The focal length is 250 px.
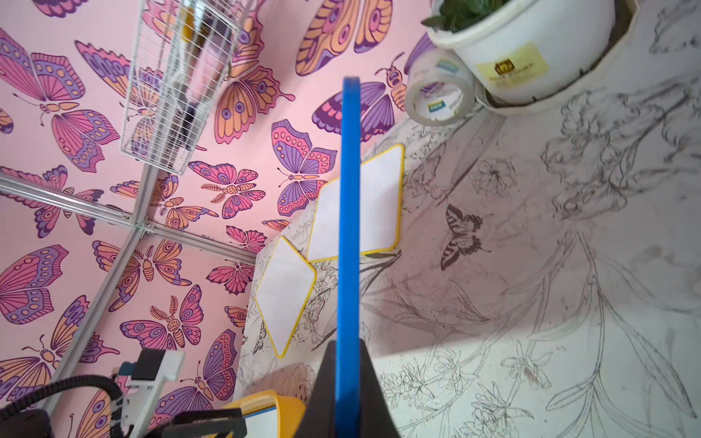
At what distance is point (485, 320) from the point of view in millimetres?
278

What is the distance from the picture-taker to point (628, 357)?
0.632 feet

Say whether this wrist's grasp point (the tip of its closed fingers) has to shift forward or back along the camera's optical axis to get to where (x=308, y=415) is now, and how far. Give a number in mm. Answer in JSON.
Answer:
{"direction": "back", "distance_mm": 33}

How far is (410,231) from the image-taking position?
1.332 ft

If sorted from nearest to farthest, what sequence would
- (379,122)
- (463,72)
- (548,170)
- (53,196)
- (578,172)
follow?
1. (578,172)
2. (548,170)
3. (463,72)
4. (379,122)
5. (53,196)

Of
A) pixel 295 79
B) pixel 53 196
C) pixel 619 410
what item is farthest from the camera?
pixel 53 196

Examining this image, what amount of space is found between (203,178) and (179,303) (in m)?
0.400

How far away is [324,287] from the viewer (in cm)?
54.5

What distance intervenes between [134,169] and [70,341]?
42.4 cm

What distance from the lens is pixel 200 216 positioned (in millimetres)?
811

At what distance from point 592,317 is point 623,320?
0.059 ft

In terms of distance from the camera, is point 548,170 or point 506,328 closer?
point 506,328

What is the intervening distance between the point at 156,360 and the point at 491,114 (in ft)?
1.769

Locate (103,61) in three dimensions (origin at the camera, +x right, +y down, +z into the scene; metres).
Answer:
(-0.446, -0.264, 0.455)

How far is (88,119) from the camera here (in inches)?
21.30

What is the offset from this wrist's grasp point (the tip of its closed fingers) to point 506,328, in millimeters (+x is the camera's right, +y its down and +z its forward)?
(171, 61, 164)

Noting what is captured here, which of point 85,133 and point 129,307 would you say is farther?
point 129,307

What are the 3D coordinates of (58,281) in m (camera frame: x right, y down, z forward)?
(-0.746, 0.164, 0.640)

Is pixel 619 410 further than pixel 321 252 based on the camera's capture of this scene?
No

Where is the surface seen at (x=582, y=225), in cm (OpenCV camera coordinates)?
(23.3, 0.9, 24.1)

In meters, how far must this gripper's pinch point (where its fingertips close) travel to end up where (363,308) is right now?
0.350

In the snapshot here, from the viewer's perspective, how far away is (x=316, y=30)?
42.4cm

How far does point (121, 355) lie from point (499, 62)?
99.4 centimetres

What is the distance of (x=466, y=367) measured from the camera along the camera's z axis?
27.6 cm

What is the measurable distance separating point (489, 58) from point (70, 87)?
74.2cm

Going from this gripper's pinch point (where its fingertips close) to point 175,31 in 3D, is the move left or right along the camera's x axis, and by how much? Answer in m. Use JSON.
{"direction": "left", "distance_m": 0.189}

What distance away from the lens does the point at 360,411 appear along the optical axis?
63 millimetres
